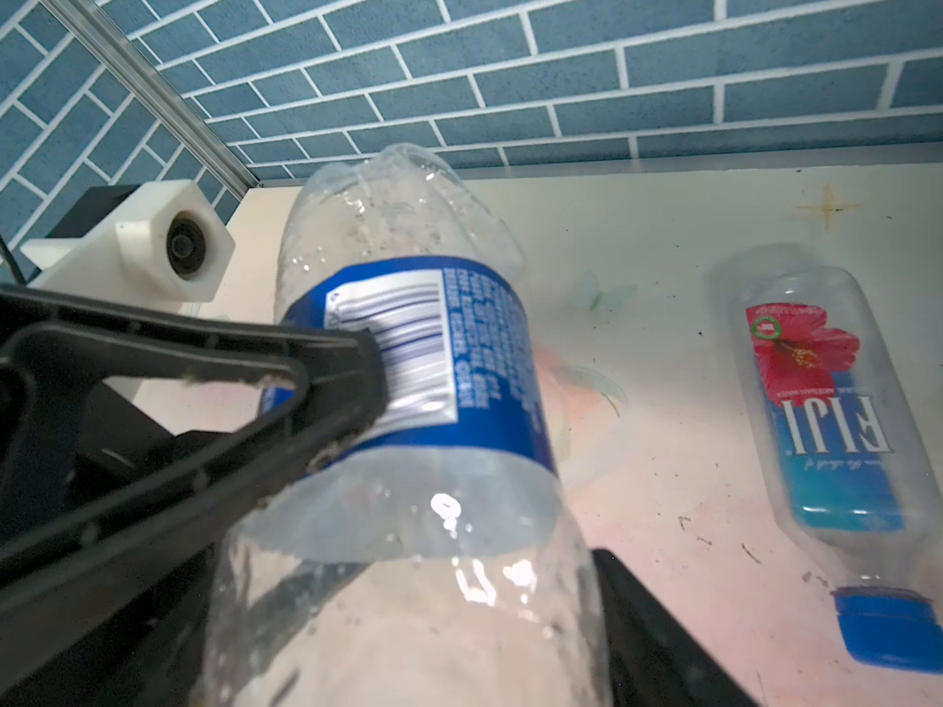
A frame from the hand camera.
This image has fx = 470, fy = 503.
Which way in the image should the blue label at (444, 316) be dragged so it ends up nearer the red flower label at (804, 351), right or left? right
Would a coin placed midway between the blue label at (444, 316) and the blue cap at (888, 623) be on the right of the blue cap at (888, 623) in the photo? no
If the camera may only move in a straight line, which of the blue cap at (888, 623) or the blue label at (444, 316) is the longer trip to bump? the blue cap
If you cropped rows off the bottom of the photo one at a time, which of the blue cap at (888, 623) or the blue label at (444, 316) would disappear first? the blue cap
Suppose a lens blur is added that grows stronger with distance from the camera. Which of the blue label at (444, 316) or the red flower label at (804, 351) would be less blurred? the blue label
